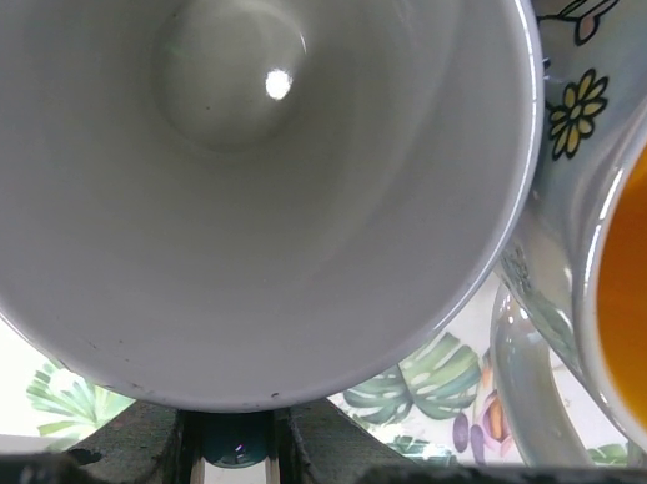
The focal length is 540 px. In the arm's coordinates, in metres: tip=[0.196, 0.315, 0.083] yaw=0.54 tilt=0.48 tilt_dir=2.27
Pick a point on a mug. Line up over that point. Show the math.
Mug: pixel (229, 144)
Where the gripper would land: (239, 347)
Error right in the picture: about -0.005 m
Error up in the picture: about 0.052 m
Picture right, in the arm's axes = (cos(yaw), sin(yaw)) = (cos(0.54), sin(0.54)) = (0.858, 0.514)
Picture up, in the arm's axes = (-sin(yaw), cos(yaw)) = (-0.514, 0.858)
Move = error right * picture right + error up * picture up = -0.005 * (0.858, 0.514) + 0.052 * (-0.514, 0.858) = (-0.031, 0.042) m
Goal = tip + move = (0.196, 0.315) + (-0.031, 0.042) = (0.165, 0.357) m
Length of the move = sqrt((-0.031)^2 + 0.042^2) = 0.052 m
Lined up before moving (within 0.02 m)? 0.052 >= 0.02, so no
